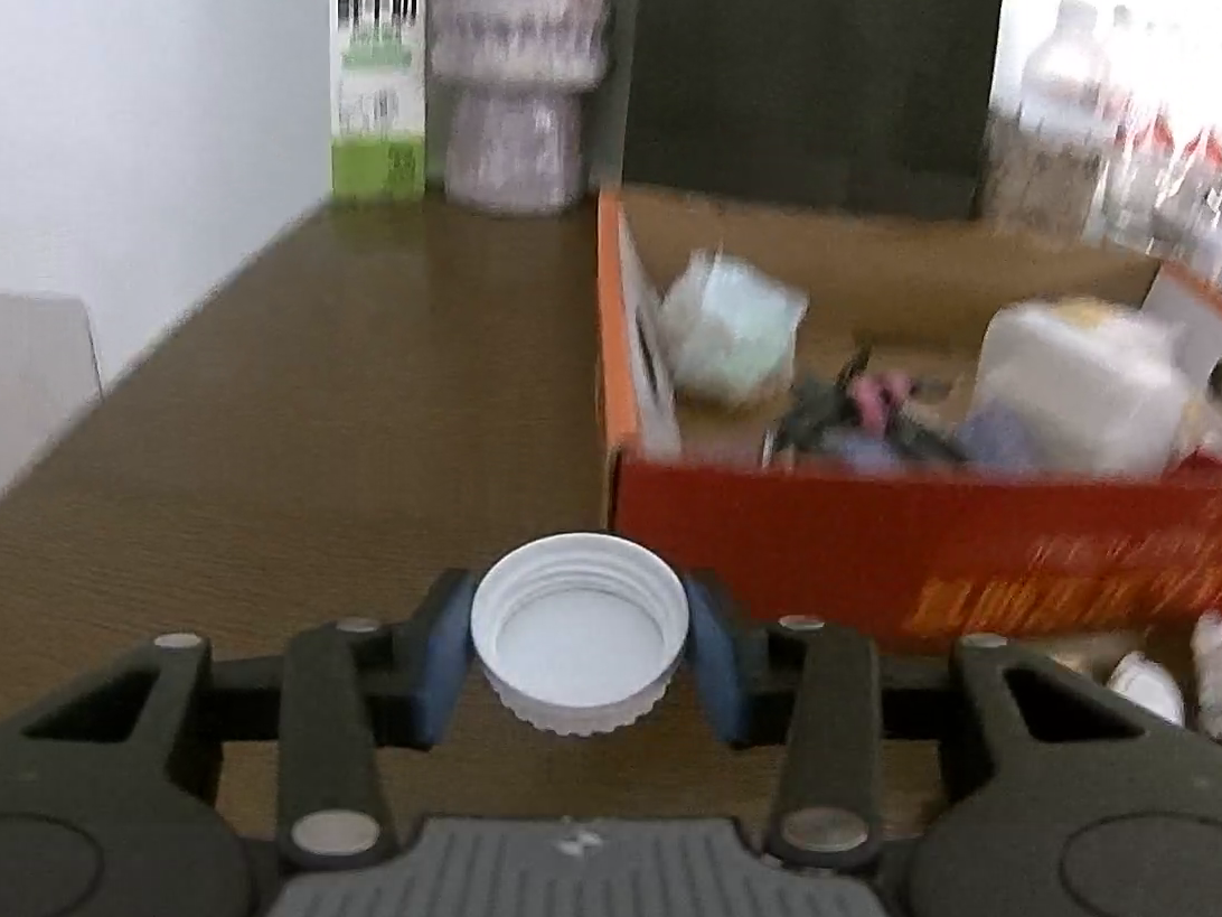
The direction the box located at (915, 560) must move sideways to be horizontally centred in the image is left.
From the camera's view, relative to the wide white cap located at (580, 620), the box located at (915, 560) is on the right.
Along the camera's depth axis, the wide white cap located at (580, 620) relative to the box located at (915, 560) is closer.
